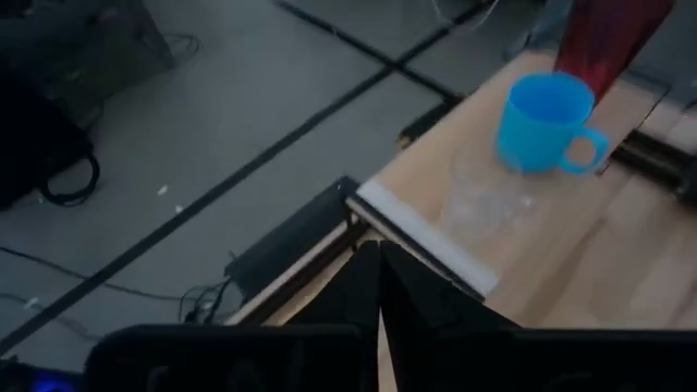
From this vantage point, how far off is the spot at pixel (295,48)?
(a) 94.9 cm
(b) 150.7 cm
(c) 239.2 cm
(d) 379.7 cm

c

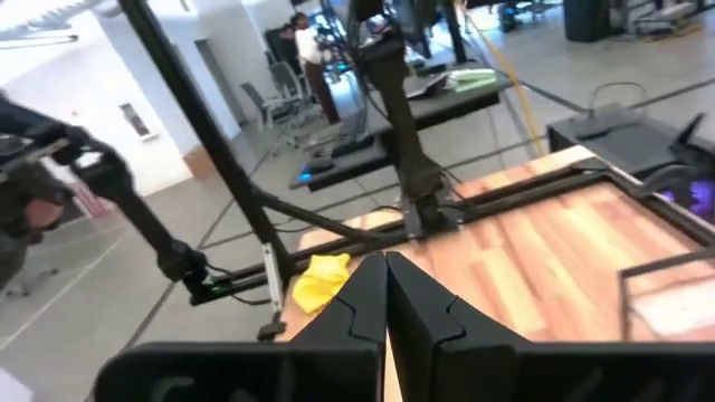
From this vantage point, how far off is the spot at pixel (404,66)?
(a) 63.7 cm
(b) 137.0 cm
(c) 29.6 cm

a

